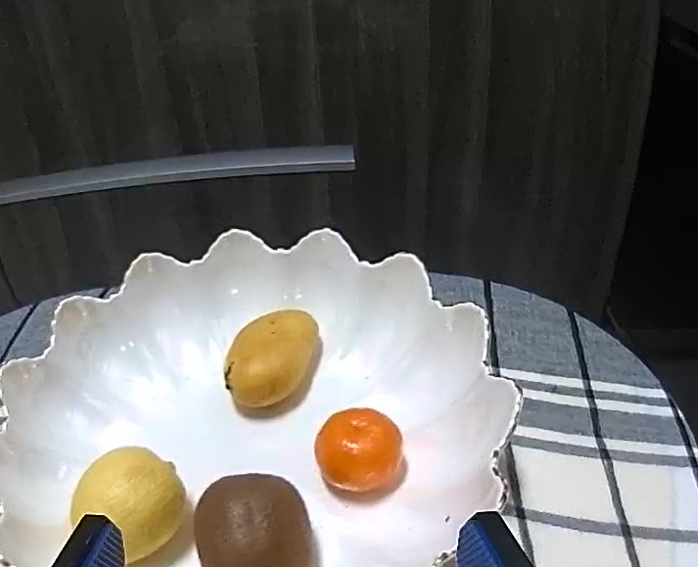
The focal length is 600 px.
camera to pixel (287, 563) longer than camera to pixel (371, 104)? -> no
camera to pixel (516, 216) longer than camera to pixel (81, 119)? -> yes
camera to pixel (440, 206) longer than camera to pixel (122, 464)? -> yes
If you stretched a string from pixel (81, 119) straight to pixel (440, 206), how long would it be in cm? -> Best guess: 52 cm.
